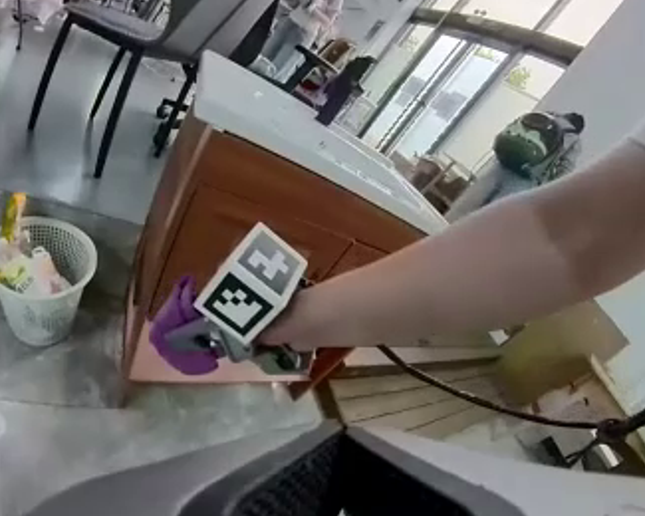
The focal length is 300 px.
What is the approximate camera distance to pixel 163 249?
0.416m

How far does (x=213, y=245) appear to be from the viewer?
1.465 feet

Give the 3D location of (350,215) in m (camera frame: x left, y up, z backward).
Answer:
(-0.047, 0.073, -0.502)

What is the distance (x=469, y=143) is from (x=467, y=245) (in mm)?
4010

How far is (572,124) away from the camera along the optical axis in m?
1.493

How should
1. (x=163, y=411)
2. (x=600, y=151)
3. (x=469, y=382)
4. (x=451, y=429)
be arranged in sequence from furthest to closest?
(x=600, y=151)
(x=469, y=382)
(x=451, y=429)
(x=163, y=411)

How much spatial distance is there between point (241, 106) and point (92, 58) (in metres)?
2.050

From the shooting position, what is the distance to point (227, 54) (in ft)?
3.065

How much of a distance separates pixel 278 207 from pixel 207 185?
110 millimetres

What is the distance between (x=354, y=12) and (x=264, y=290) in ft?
22.544

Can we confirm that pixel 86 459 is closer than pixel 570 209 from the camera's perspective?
No

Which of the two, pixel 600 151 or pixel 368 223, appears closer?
pixel 368 223

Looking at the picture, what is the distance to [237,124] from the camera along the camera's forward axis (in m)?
0.341

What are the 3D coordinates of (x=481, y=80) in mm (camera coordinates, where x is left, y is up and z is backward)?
(-2178, 2525, -3570)

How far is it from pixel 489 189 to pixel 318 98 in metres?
4.593

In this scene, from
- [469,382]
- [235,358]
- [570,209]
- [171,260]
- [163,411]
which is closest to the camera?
[570,209]

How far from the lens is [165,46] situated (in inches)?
25.17

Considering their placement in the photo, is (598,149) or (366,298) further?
(598,149)

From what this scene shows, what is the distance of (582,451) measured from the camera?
144.8cm

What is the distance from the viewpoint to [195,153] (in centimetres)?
35.7

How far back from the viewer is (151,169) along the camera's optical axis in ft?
3.321

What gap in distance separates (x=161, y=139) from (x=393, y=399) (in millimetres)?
1463

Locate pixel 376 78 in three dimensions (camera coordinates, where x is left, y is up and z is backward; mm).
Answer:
(-948, 3308, -5030)
